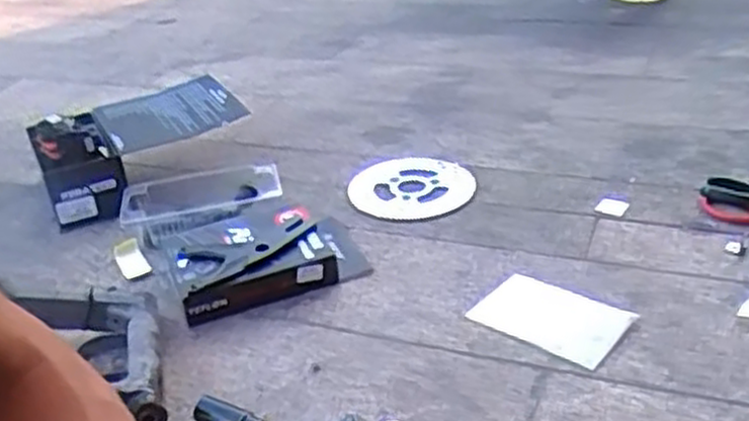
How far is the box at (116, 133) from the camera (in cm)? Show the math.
Edges: (40, 166), (249, 113)
Actual size: about 31.2 cm
Size in pixels = sqrt((249 - 40)^2 + (166 - 113)^2) = 216 px
Focal length: about 810 px
Depth = focal length * actual size / size in pixels = 810 * 31.2 / 216 = 117.0 cm
